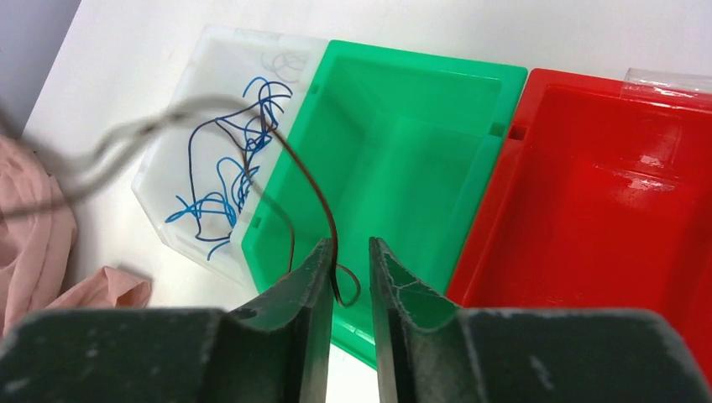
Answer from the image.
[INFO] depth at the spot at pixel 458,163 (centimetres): 25.5
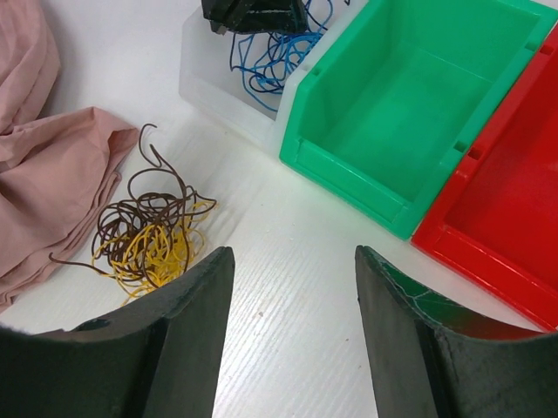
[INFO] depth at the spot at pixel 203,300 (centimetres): 10.2
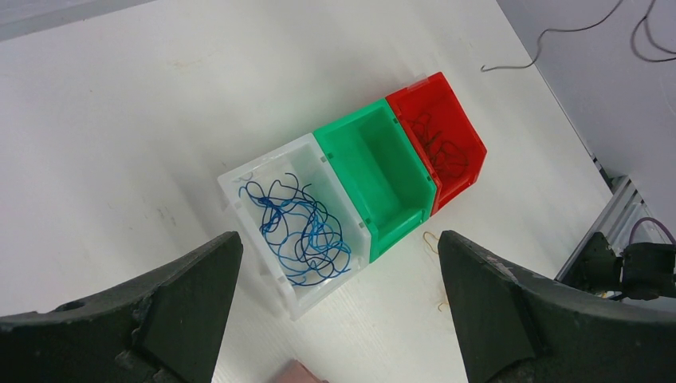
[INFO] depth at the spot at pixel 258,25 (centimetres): 49.2
